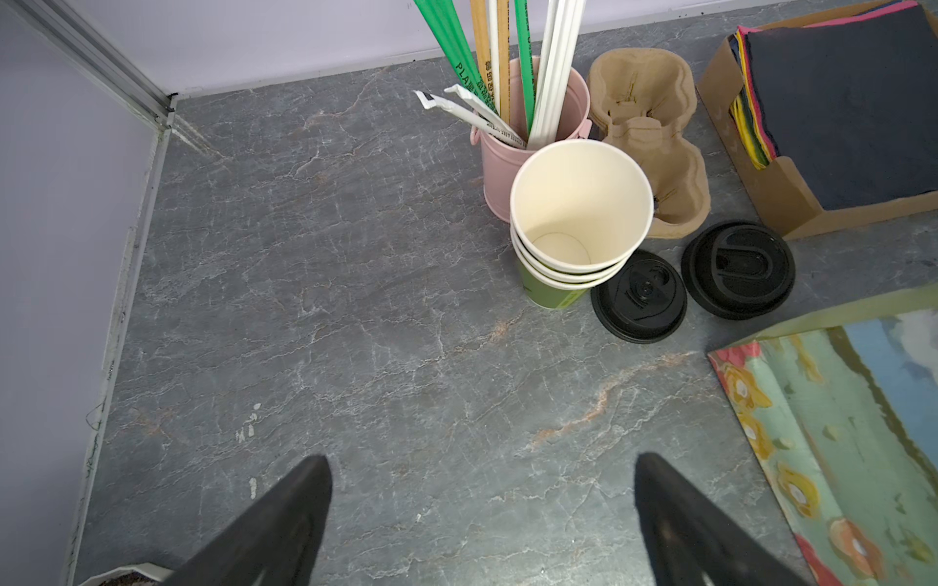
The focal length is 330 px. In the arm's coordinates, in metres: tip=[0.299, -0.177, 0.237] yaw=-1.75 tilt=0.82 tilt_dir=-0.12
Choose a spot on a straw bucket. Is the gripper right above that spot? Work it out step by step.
Straw bucket: pixel (500, 163)
Going straight down, the gripper lands at: (487, 437)
Gap right in the image ≈ 0.016 m
Gap up in the image ≈ 0.212 m
Image right, in the arm's axes = (cos(yaw), sin(yaw)) = (cos(-1.75), sin(-1.75)) = (-0.178, -0.984)
Image up, in the arm's axes = (-sin(yaw), cos(yaw)) = (0.984, -0.178)
Move = gap right × image right + gap up × image up = 0.016 × (-0.178, -0.984) + 0.212 × (0.984, -0.178) = (0.206, -0.053) m
New position = tip + move = (0.299, -0.177) + (0.206, -0.053) = (0.505, -0.230) m
Distance to move = √(0.206² + (-0.053)²) = 0.213 m
Lined up (within 0.02 m)? 0.213 ≥ 0.02, so no
